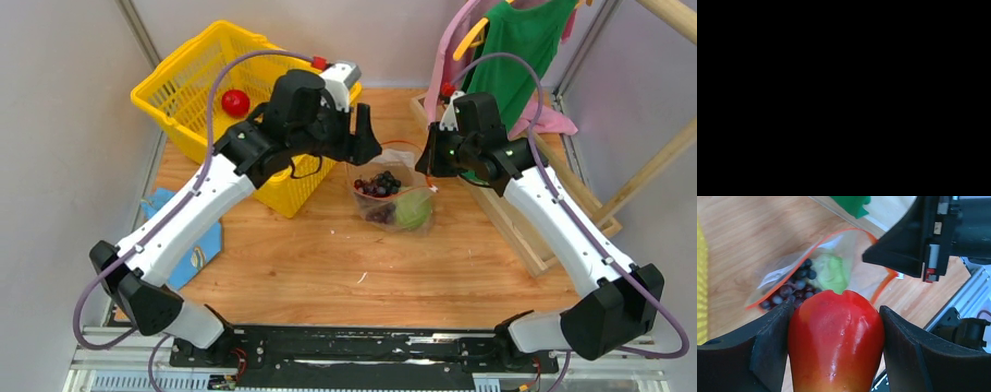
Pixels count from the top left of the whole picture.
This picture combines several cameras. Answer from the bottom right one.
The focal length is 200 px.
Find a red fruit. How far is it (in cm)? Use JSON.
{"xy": [835, 347], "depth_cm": 9.9}
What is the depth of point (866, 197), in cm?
34.8
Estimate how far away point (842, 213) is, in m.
0.50
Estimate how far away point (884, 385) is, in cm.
48.3
